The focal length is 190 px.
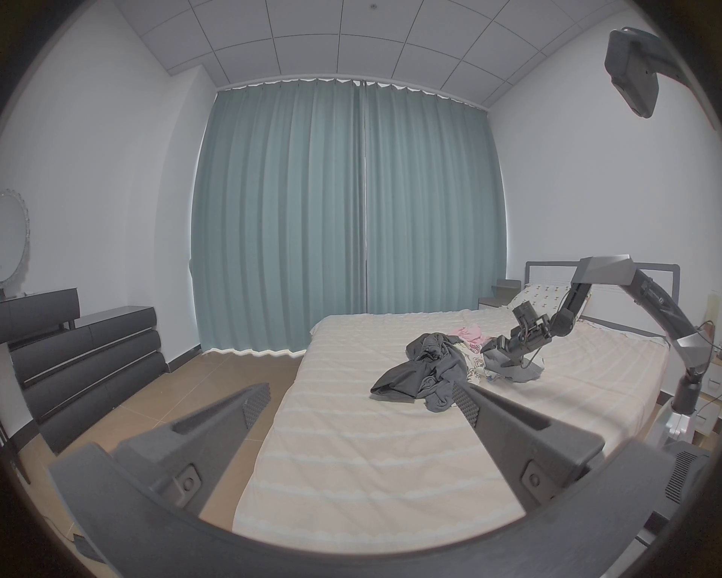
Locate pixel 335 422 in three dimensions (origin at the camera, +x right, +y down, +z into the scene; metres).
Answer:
(-0.056, 0.325, 0.414)

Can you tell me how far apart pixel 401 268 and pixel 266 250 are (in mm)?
1238

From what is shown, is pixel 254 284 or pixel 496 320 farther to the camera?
pixel 254 284

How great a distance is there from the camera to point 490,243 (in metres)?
1.893

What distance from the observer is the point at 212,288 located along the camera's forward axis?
1.566m

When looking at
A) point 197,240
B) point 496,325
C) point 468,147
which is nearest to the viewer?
point 496,325

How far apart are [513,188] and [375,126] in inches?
64.41

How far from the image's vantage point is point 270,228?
1.599m

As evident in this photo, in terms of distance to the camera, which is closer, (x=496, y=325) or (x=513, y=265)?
(x=496, y=325)

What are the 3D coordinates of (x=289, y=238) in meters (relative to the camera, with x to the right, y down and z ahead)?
(-0.609, -0.439, 1.626)

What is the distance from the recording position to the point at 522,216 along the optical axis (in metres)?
1.619

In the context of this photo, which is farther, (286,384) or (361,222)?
(361,222)

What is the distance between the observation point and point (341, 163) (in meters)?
1.601

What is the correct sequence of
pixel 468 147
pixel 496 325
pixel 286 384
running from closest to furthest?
pixel 496 325 < pixel 286 384 < pixel 468 147

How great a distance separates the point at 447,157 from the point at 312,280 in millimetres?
1882

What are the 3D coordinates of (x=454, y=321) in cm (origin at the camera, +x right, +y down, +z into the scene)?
(65.8, 22.6, 125.6)

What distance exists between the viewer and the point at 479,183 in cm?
178.6

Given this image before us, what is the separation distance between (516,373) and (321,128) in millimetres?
2267

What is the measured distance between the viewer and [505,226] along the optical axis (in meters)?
1.857

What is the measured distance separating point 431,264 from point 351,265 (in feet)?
2.557

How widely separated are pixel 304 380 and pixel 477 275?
2005mm

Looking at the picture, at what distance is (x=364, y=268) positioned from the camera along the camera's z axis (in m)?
1.715

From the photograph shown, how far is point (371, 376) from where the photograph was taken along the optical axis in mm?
630
